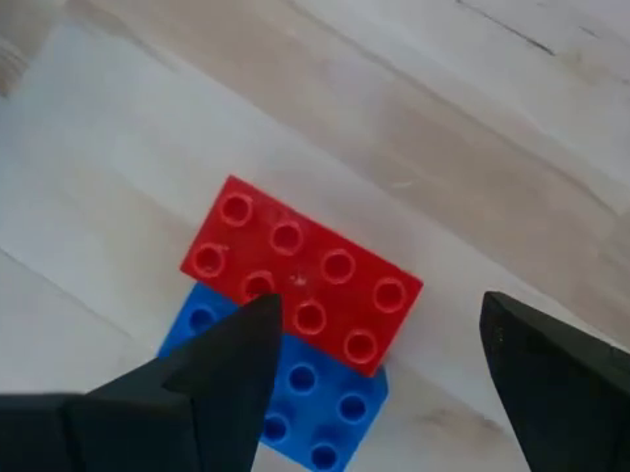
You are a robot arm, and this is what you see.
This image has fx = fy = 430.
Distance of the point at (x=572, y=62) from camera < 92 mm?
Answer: no
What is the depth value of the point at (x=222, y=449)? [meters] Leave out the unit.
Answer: 0.070
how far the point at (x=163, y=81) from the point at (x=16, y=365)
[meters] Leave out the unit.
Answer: 0.108
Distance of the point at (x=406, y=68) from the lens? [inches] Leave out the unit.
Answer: 5.3
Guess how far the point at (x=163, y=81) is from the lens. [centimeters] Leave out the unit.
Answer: 14.4
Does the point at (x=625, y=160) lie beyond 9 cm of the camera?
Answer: yes
